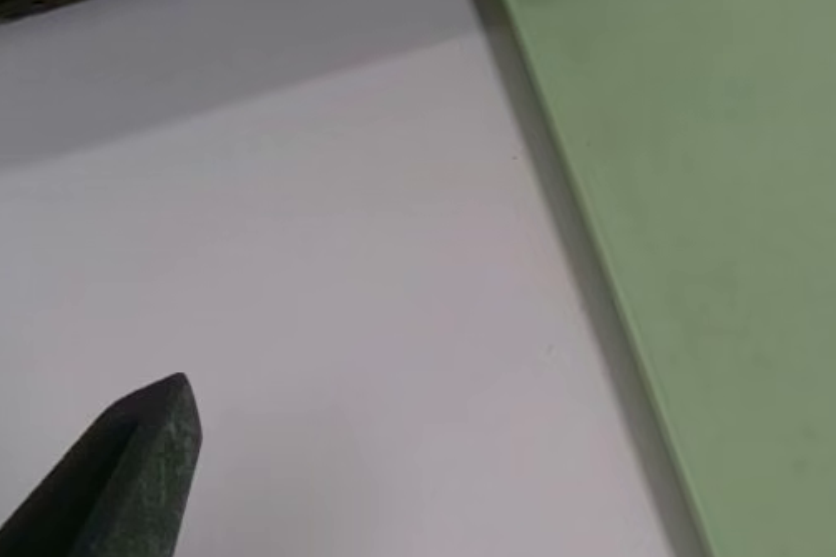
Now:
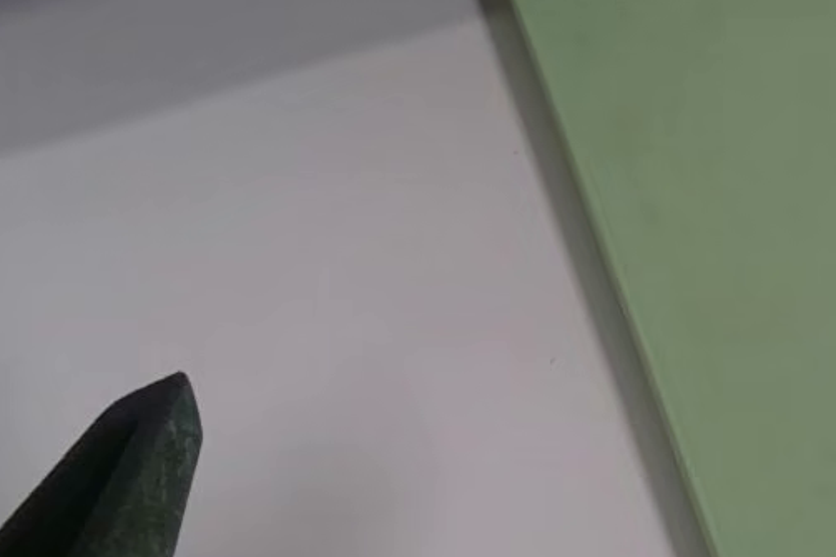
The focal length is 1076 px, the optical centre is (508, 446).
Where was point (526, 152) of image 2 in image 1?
[524, 155]
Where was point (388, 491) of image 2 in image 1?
[399, 468]
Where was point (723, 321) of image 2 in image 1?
[707, 310]
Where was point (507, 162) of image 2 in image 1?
[507, 165]
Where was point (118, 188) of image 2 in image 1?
[148, 192]
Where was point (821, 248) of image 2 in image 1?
[797, 242]
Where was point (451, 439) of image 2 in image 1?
[457, 420]
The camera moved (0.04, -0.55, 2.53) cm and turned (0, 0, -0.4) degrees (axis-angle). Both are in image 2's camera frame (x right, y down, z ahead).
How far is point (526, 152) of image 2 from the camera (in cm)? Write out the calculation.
Same point in image 1: (524, 155)
Lens distortion: small
Corrected for the turn = (524, 155) rotated by (0, 0, 0.4) degrees = (526, 155)
Disparity in y = 155 − 152 = 3 px, too small to triangulate
Estimated depth ≈ 30.5 cm
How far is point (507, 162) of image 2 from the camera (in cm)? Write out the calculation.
Same point in image 1: (507, 165)
Lens distortion: small
Corrected for the turn = (507, 165) rotated by (0, 0, 0.4) degrees = (509, 165)
Disparity in y = 165 − 162 = 3 px, too small to triangulate
Estimated depth ≈ 30.4 cm
